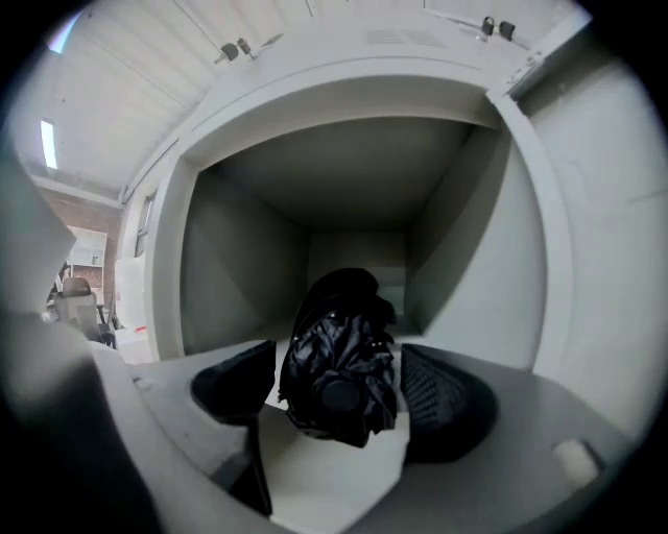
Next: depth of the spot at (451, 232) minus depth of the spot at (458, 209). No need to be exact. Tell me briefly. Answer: Roughly 2 cm farther from the camera.
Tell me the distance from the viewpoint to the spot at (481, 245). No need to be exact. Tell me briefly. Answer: Depth: 10 cm.
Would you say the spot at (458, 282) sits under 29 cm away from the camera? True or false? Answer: true
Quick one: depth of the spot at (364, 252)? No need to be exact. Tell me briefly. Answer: Somewhere near 41 cm.
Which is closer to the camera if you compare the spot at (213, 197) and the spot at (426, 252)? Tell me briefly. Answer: Should be the spot at (213, 197).
